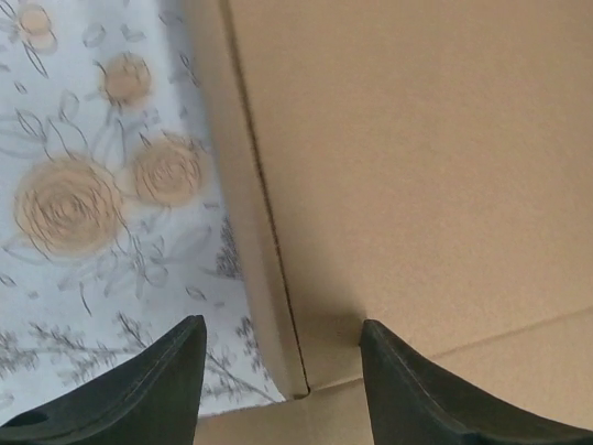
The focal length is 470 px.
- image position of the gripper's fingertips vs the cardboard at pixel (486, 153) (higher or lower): lower
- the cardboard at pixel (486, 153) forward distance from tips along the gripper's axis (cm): 6
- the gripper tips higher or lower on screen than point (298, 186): lower
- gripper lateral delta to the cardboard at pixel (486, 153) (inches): right: 3
